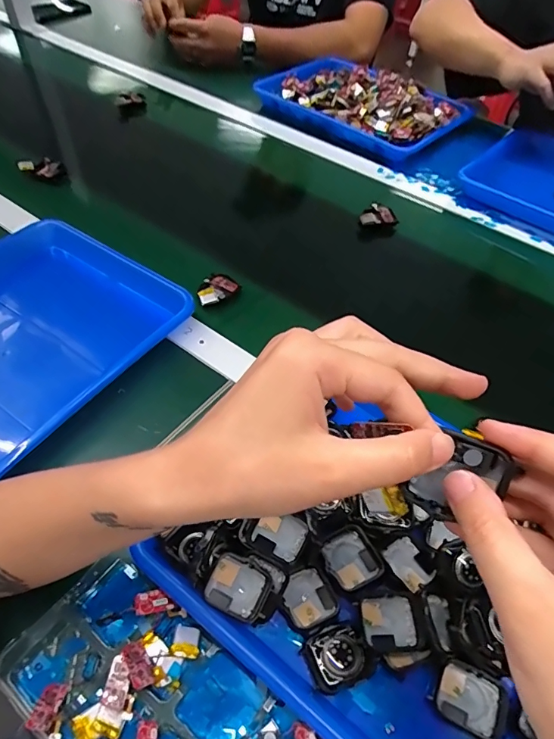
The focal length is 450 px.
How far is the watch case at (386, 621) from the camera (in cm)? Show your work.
Edges: (362, 624), (417, 624)
Physical size ≈ 3.7 cm
Size in pixels = 417 − 362 = 55 px
Depth = focal length × physical size / size in pixels = 450 × 3.7 / 55 = 30.3 cm
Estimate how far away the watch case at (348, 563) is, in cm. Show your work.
Edges: (334, 536), (366, 586)
Physical size ≈ 4.3 cm
Size in pixels = √((366 − 334)² + (586 − 536)²) = 59 px
Depth = focal length × physical size / size in pixels = 450 × 4.3 / 59 = 32.8 cm
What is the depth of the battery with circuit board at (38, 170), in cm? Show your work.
Edges: (17, 161), (65, 176)
Physical size ≈ 7.8 cm
Size in pixels = √((65 − 17)² + (176 − 161)²) = 50 px
Depth = focal length × physical size / size in pixels = 450 × 7.8 / 50 = 70.2 cm
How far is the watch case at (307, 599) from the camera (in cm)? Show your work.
Edges: (293, 573), (321, 624)
Physical size ≈ 4.1 cm
Size in pixels = √((321 − 293)² + (624 − 573)²) = 58 px
Depth = focal length × physical size / size in pixels = 450 × 4.1 / 58 = 31.8 cm
